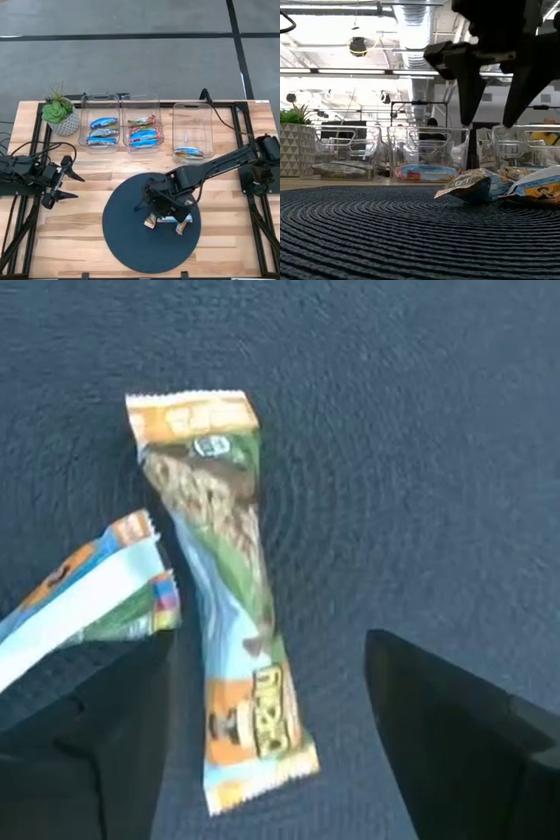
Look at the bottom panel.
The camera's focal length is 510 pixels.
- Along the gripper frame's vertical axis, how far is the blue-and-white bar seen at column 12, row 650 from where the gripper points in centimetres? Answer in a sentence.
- The blue-and-white bar seen at column 12, row 650 is 2 cm down.
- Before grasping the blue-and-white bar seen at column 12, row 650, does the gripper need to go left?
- Yep
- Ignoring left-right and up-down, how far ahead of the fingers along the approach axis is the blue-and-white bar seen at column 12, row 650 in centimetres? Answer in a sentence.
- I'd say 3 cm.
